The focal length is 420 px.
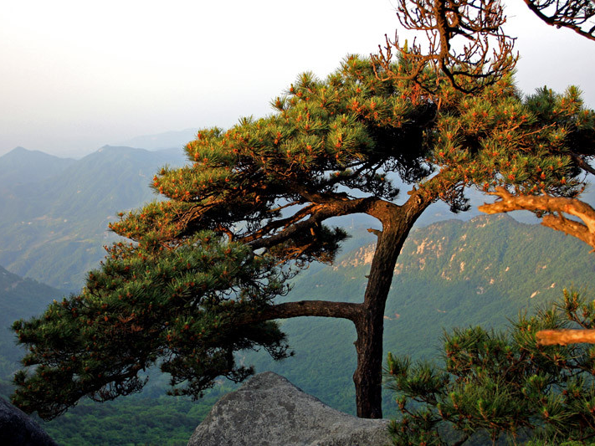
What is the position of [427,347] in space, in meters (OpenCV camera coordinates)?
(10.24, 9.83, 33.21)

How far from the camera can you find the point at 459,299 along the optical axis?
132 ft

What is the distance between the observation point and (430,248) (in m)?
46.1

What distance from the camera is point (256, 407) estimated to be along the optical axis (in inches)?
169

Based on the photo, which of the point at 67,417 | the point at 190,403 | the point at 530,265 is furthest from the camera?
the point at 530,265

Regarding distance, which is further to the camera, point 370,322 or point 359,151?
point 370,322

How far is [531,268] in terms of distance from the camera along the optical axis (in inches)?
1460

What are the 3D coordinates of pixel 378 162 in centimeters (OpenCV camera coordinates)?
(104, -77, 538)

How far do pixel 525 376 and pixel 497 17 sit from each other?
2481mm

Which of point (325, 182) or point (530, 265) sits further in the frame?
point (530, 265)

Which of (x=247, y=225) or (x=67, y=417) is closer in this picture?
(x=247, y=225)

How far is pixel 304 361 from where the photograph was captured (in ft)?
124

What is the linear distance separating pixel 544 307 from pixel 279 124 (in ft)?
9.41

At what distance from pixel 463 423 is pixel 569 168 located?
3003 millimetres

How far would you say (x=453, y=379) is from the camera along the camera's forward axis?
2343 millimetres

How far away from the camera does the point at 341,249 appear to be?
22.1ft

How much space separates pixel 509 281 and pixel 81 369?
41.1m

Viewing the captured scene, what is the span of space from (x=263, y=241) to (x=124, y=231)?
62.2 inches

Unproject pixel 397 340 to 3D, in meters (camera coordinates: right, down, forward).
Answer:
(8.74, 10.19, 36.67)

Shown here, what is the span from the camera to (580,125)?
4202 millimetres

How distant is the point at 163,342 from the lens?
3.84 m

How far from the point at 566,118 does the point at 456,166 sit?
138 cm

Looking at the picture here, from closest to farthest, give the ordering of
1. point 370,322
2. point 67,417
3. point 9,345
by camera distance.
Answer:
point 370,322, point 67,417, point 9,345
